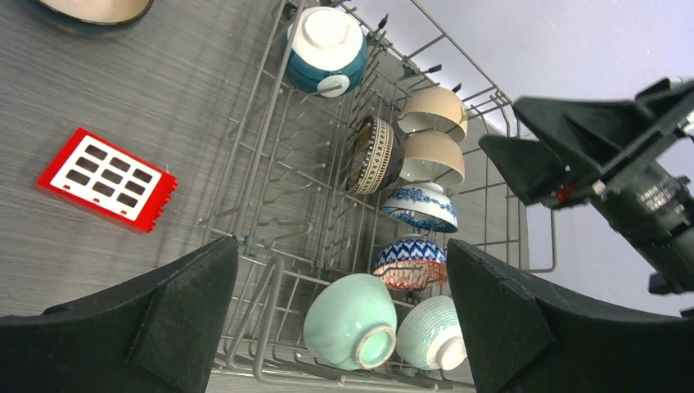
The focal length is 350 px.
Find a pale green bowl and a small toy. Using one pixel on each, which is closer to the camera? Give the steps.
Pale green bowl: pixel (350, 323), depth ≈ 37.9 cm
Small toy: pixel (97, 178), depth ≈ 32.6 cm
Comparison: 32.6 < 37.9
Closer: small toy
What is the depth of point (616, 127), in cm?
26.1
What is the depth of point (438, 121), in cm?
56.4
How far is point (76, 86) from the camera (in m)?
0.357
